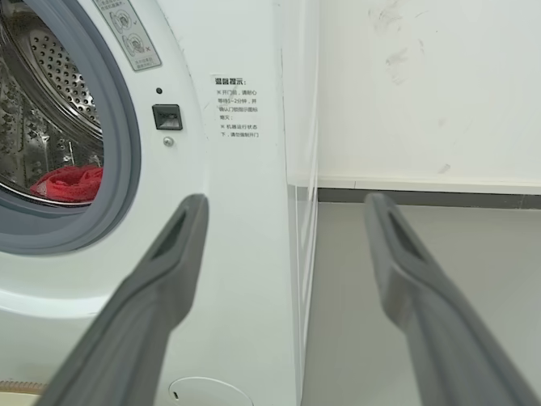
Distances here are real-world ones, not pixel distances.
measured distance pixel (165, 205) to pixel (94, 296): 7.1 inches
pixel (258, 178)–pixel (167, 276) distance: 9.7 inches
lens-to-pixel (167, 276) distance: 3.4 inches
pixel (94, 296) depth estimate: 18.9 inches
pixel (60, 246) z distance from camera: 17.4 inches
